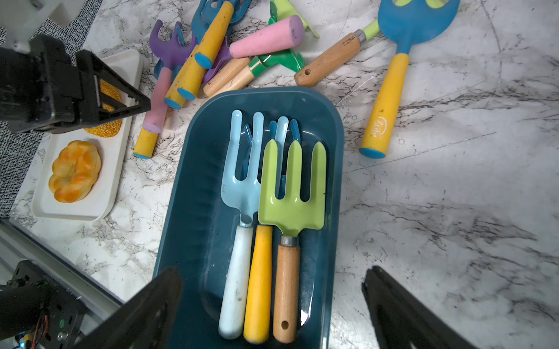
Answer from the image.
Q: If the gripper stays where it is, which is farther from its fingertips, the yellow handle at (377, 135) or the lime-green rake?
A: The yellow handle
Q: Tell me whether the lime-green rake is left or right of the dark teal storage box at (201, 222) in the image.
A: Right
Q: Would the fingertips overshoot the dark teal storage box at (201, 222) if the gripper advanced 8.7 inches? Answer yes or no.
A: Yes
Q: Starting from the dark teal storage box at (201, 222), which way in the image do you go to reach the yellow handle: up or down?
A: Up
